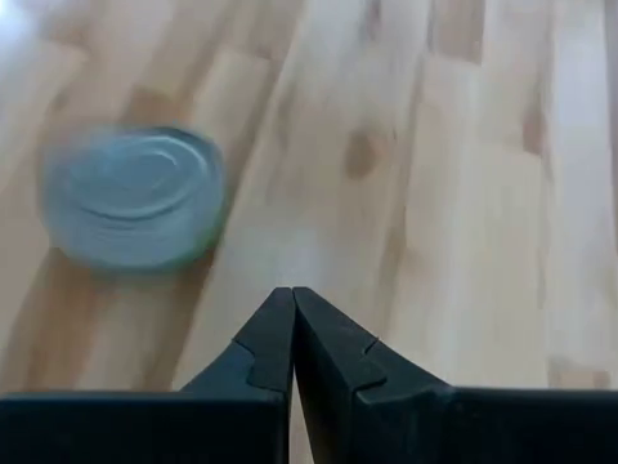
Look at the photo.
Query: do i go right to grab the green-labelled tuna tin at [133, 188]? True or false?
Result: False
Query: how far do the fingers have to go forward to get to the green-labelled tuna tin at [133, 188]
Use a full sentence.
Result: Along where the gripper points, the separation between its tips and the green-labelled tuna tin at [133, 188] is 11.9cm.
